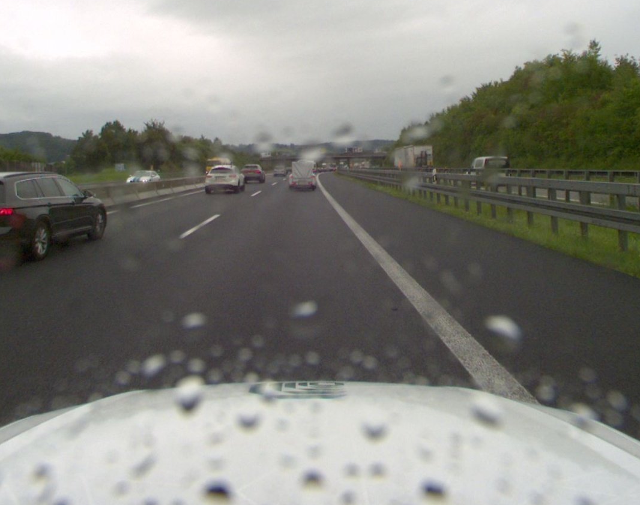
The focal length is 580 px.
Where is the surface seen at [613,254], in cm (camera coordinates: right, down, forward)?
(456, -2, 948)

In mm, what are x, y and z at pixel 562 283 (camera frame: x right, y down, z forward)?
(2991, 336, 7566)

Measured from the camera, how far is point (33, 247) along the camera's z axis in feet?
30.2

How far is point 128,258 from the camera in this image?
31.6 ft

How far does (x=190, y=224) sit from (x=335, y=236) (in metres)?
4.70

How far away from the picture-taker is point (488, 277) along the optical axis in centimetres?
797

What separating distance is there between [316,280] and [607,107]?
44470 millimetres

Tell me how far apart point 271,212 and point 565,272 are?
466 inches

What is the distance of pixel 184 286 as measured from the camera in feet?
24.4

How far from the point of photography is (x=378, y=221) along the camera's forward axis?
15580 millimetres

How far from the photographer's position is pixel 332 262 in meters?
9.13

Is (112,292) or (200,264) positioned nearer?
(112,292)

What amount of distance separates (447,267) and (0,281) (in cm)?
622

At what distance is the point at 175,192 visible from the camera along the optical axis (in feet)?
109

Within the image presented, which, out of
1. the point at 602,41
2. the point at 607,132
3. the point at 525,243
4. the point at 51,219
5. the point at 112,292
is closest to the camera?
the point at 112,292

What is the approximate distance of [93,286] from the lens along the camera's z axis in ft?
24.5

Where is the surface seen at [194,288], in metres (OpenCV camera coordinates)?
(-1.59, 0.42, 7.34)

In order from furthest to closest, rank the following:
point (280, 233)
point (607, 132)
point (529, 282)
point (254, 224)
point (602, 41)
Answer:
1. point (602, 41)
2. point (607, 132)
3. point (254, 224)
4. point (280, 233)
5. point (529, 282)

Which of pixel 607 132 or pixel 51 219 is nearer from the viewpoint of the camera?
pixel 51 219

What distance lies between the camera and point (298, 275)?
8116 millimetres

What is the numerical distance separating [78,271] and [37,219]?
1.49 m

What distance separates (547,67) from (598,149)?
26811mm

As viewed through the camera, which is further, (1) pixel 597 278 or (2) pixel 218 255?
(2) pixel 218 255
